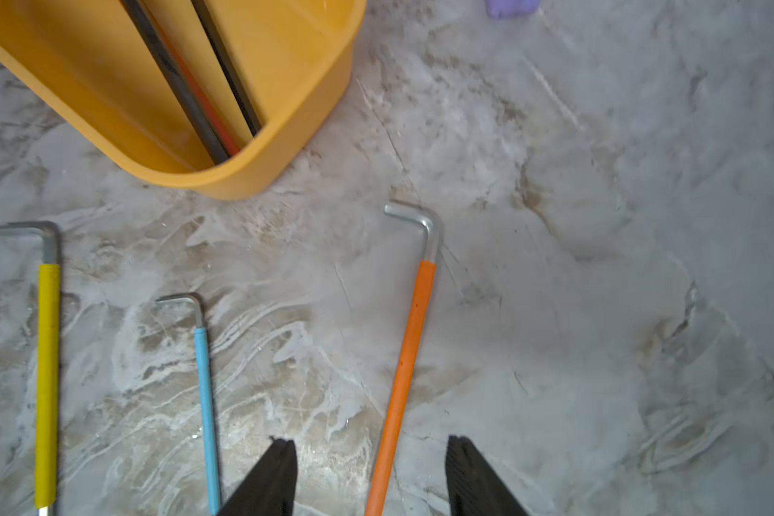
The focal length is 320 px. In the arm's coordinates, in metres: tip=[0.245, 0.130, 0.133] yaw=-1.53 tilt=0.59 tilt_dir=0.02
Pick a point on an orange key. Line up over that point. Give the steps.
Orange key: at (404, 370)
Where the gripper would land: (372, 379)
Gap right in the image ≈ 0.020 m
Gap up in the image ≈ 0.008 m
Image right, in the arm's axes = (cos(yaw), sin(yaw)) = (cos(-1.53), sin(-1.53)) = (0.041, -0.999)
Image up, in the arm's axes = (-sin(yaw), cos(yaw)) = (0.999, 0.041)
Move = gap right × image right + gap up × image up = 0.020 × (0.041, -0.999) + 0.008 × (0.999, 0.041) = (0.009, -0.020) m
Target = tip + move = (0.245, 0.130) + (0.009, -0.020) = (0.254, 0.110) m
Length of the move = √(0.009² + (-0.020)²) = 0.022 m
Lined up before the move (within 0.02 m)? 0.022 ≥ 0.02, so no
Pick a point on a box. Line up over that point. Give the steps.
Box: at (300, 104)
Where the gripper would land: (372, 379)
Gap right in the image ≈ -0.037 m
Gap up in the image ≈ 0.136 m
Image right, in the arm's axes = (cos(yaw), sin(yaw)) = (cos(-1.53), sin(-1.53)) = (0.041, -0.999)
Image up, in the arm's axes = (-sin(yaw), cos(yaw)) = (0.999, 0.041)
Move = gap right × image right + gap up × image up = -0.037 × (0.041, -0.999) + 0.136 × (0.999, 0.041) = (0.134, 0.043) m
Target = tip + move = (0.245, 0.130) + (0.134, 0.043) = (0.379, 0.173) m
Length of the move = √(0.134² + 0.043²) = 0.141 m
Lined up before the move (within 0.02 m)? 0.141 ≥ 0.02, so no
